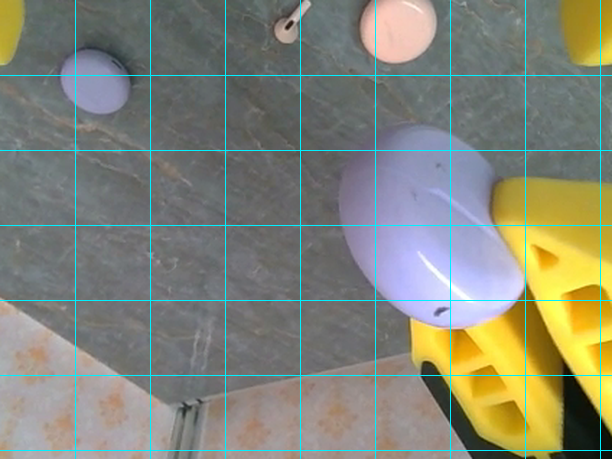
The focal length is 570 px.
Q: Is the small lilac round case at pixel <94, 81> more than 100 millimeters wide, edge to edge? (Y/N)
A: N
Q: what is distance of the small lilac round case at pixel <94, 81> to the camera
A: 404 millimeters
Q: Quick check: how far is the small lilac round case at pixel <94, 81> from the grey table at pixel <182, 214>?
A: 161 millimeters
